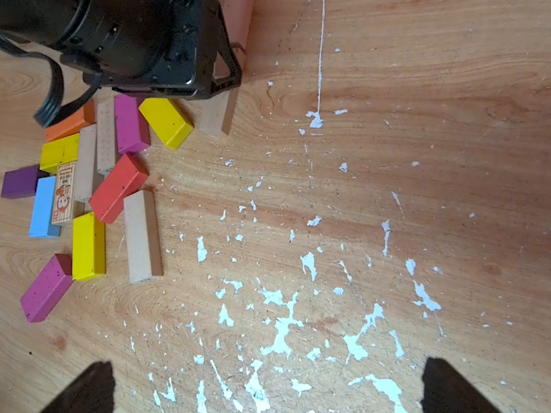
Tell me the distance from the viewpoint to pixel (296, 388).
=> around 25.6 centimeters
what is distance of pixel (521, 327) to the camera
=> around 21.4 centimeters
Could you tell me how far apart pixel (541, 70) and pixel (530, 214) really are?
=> around 9.1 centimeters
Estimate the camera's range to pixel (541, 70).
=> around 23.0 centimeters
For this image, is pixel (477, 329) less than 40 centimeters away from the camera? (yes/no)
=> yes
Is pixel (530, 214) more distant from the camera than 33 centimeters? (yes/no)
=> no
